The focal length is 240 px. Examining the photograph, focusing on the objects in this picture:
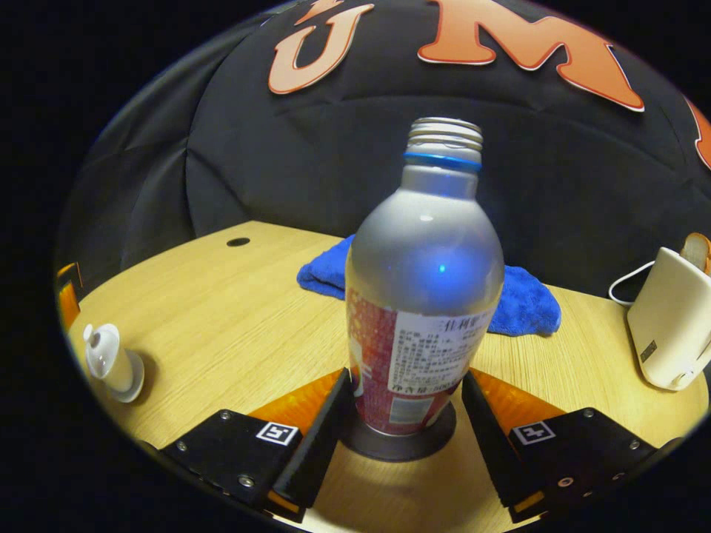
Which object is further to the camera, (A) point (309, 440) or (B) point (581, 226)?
(B) point (581, 226)

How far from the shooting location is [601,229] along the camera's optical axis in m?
0.236

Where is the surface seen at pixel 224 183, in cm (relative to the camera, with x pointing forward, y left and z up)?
(61.8, 42.0, 28.3)

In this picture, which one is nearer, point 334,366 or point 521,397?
point 521,397

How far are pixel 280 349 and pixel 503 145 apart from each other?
0.436 meters

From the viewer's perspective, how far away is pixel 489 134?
273mm

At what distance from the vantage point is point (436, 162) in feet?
0.242

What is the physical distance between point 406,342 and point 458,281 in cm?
3.2

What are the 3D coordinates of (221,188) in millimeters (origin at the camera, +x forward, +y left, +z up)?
(627, 434, 272)

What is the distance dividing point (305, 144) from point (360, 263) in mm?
476

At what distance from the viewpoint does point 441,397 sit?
0.325ft

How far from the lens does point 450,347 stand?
0.081 metres

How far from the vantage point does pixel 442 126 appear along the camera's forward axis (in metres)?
0.070

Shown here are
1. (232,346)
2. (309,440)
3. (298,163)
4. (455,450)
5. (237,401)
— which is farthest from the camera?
(298,163)

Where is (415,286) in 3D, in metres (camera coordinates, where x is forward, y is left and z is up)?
(0.074, -0.019, -0.007)

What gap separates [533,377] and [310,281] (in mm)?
308

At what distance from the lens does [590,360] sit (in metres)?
0.155

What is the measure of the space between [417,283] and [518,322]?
0.796 ft

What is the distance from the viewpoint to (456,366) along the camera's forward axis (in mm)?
89

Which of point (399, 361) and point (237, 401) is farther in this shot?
point (237, 401)

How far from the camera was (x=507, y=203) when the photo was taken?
0.316 metres

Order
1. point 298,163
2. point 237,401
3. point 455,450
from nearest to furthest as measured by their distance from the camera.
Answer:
point 455,450 → point 237,401 → point 298,163

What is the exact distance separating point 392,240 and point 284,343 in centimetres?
20.4
